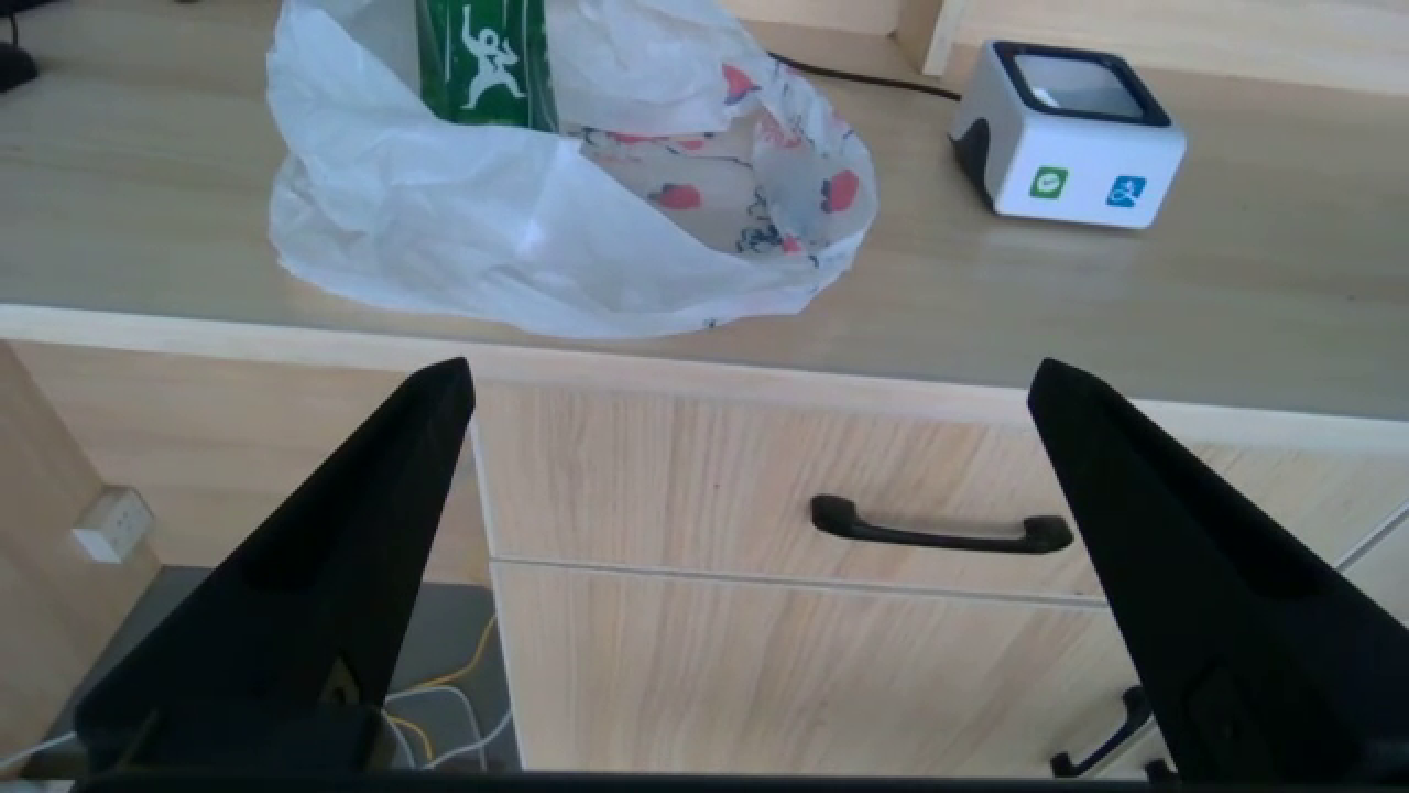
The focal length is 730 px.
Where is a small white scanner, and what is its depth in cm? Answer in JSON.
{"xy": [1066, 133], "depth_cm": 37.9}
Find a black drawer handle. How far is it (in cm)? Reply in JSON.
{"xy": [943, 540], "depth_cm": 33.6}
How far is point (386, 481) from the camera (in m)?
0.09
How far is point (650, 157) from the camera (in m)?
0.41
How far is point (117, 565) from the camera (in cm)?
106.1
